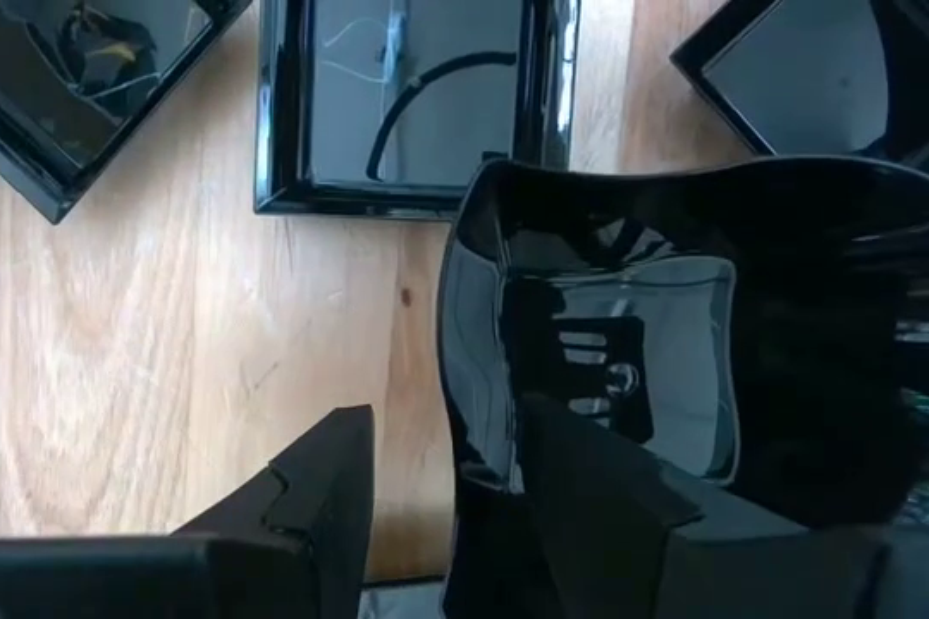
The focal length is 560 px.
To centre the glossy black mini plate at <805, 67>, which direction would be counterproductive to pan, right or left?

left

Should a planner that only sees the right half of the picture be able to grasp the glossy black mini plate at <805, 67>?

yes

